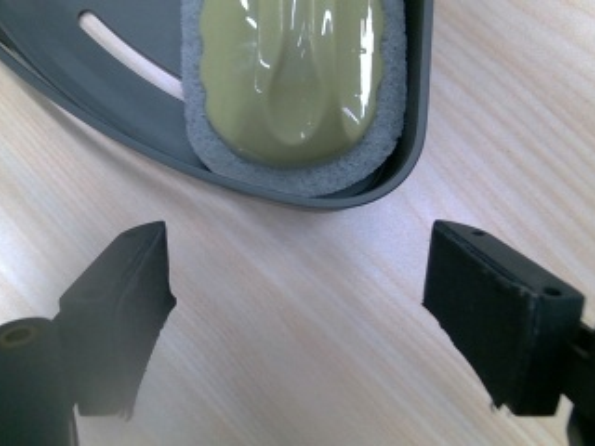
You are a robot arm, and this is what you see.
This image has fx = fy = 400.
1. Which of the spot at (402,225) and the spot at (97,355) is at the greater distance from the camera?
spot at (402,225)
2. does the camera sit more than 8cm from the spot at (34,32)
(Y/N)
Y.
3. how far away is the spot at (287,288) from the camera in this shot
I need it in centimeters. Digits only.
16.6
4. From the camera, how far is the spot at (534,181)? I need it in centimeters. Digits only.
17.3
